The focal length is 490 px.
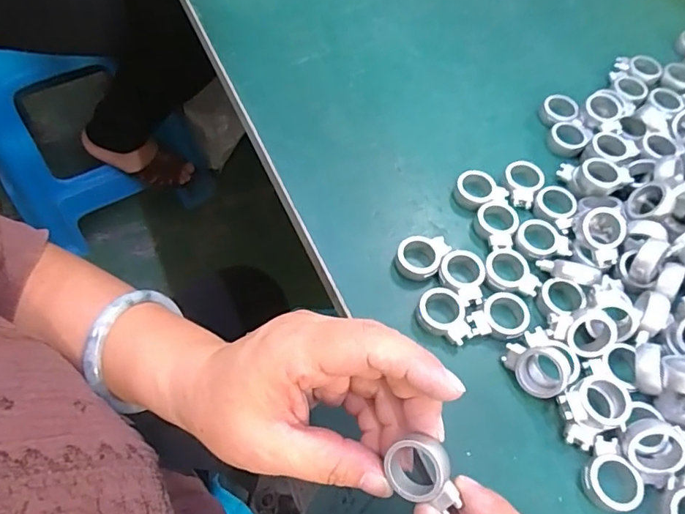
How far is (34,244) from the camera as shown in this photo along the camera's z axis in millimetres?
291

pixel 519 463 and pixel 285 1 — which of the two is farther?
pixel 285 1

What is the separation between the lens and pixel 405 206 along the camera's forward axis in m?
0.323

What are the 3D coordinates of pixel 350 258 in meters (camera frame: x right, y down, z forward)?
(0.005, 0.001, 0.304)

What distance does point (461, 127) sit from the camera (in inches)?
14.22

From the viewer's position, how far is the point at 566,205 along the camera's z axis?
0.328 meters

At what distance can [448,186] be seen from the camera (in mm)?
330

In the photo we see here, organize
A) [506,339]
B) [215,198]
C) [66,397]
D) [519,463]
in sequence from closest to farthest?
[66,397] → [519,463] → [506,339] → [215,198]

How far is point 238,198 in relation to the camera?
118.1cm

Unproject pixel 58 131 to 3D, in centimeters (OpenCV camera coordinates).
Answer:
(-70.4, -30.9, 122.4)

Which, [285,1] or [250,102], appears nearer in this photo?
[250,102]

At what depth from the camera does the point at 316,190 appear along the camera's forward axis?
0.325m

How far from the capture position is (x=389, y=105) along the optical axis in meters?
0.375

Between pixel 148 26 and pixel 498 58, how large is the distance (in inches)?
21.46

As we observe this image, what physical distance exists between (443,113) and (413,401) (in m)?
0.236

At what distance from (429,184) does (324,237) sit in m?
0.081

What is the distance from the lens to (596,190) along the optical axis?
1.061ft

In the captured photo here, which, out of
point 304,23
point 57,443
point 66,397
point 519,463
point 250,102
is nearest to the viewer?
point 57,443

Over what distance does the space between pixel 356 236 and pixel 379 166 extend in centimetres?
5.8

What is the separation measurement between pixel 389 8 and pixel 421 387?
0.353 m

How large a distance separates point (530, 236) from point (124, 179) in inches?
34.80

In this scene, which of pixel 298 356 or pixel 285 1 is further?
pixel 285 1

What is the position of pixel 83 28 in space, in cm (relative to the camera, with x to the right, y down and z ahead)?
(-37.4, -32.8, 71.8)
